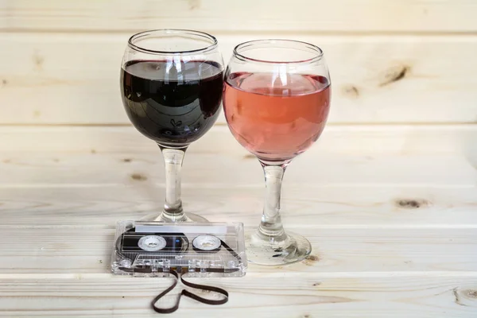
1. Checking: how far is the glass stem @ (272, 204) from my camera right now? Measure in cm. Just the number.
72.9
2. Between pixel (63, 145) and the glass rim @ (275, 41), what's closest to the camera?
glass rim @ (275, 41)
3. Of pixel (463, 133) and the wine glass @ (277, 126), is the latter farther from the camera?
No.
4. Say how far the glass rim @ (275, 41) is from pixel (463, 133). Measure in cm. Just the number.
32.2
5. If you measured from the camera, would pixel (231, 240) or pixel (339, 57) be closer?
pixel (231, 240)
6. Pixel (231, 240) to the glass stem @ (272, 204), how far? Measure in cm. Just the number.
4.5
